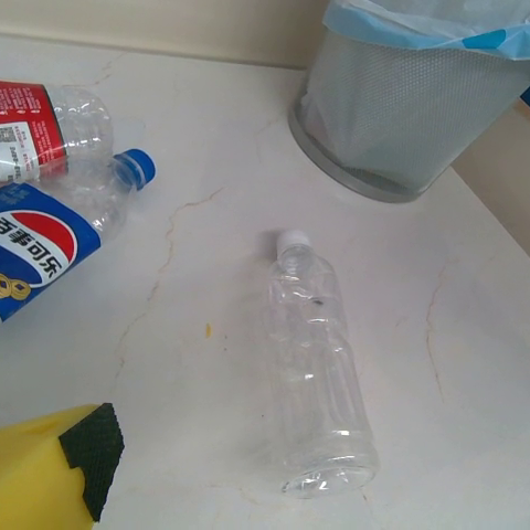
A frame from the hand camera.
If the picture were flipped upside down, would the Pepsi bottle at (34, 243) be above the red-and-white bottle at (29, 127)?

Yes.

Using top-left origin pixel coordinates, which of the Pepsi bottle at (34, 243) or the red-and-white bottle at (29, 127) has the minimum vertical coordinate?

The red-and-white bottle.

